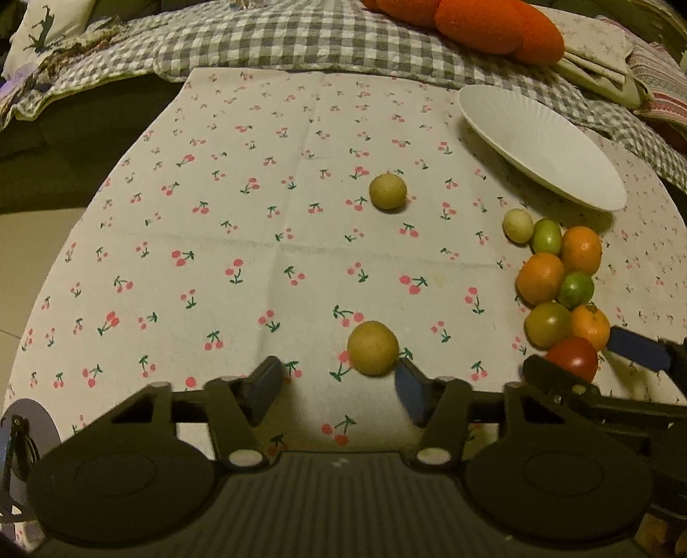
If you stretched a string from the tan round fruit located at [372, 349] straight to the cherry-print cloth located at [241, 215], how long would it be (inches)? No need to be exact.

Roughly 5 inches.

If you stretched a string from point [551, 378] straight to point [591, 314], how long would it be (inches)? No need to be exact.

Roughly 3 inches.

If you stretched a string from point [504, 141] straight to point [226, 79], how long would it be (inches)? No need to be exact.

Roughly 13 inches.

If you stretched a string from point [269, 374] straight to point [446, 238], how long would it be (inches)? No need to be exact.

Roughly 6 inches.

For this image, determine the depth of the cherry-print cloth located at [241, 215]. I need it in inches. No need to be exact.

8 inches from the camera.

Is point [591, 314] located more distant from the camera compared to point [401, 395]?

Yes

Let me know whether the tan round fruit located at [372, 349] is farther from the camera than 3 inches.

Yes

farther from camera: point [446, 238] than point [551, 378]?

Yes

